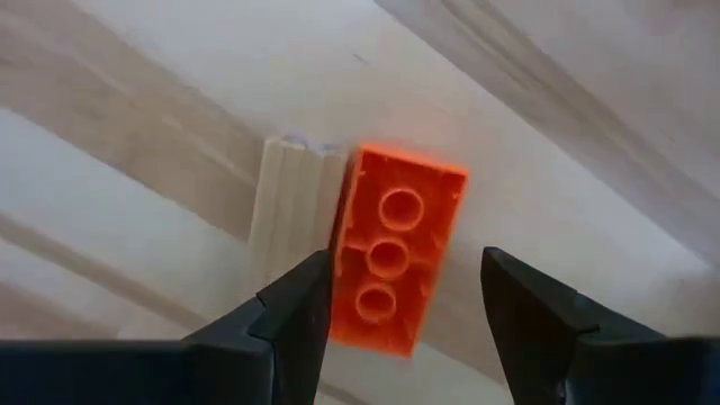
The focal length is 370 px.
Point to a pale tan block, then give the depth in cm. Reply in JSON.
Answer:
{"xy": [290, 208], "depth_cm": 12.6}

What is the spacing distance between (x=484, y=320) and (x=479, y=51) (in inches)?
4.28

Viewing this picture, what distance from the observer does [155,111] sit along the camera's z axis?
123mm

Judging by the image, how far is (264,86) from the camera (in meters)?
0.121

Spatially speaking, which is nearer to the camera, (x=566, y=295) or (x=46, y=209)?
(x=566, y=295)

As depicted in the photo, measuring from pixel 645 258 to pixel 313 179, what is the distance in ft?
0.460

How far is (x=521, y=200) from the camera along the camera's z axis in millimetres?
139

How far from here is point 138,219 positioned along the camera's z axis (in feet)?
0.444

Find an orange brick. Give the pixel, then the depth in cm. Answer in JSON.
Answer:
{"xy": [393, 264], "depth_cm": 12.5}

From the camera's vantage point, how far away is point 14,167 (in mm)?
127

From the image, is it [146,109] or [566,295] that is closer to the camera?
[566,295]

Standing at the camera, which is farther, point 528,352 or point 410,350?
point 410,350

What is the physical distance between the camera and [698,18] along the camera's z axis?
0.393 feet

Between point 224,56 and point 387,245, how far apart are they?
82mm

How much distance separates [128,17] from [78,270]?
0.318 feet

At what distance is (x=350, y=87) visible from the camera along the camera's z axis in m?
0.123

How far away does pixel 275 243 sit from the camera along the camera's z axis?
13.1cm

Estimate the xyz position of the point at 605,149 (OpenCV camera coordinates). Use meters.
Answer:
(0.089, -0.021, 0.134)

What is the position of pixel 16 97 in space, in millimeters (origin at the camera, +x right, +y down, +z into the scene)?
(-115, -35, 119)
